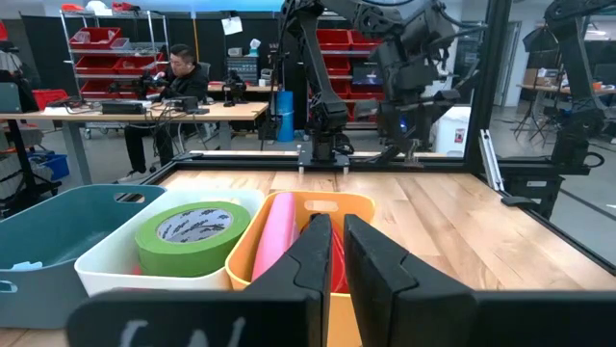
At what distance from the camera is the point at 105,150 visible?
3685 mm

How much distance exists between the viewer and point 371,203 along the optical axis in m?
0.416

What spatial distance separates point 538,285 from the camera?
372 mm

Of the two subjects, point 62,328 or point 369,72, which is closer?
point 62,328

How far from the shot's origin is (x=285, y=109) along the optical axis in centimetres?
405.5

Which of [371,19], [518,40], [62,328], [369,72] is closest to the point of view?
[62,328]

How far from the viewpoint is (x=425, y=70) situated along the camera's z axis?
501 mm

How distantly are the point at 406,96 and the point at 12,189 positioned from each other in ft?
9.577

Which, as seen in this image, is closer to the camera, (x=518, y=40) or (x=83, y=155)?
(x=83, y=155)

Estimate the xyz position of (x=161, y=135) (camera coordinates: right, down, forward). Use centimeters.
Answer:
(-98.3, -27.2, 204.1)

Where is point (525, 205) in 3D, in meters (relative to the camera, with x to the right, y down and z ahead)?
(0.405, 0.055, 0.583)

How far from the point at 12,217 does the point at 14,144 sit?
2.628m

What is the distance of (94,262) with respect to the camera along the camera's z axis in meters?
0.289

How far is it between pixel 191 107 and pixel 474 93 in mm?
1868

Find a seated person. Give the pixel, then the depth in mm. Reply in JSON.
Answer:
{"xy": [174, 88], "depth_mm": 2353}

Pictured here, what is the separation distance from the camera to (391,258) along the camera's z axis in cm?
7.1

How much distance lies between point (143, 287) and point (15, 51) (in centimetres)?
301.5

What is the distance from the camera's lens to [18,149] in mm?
2270
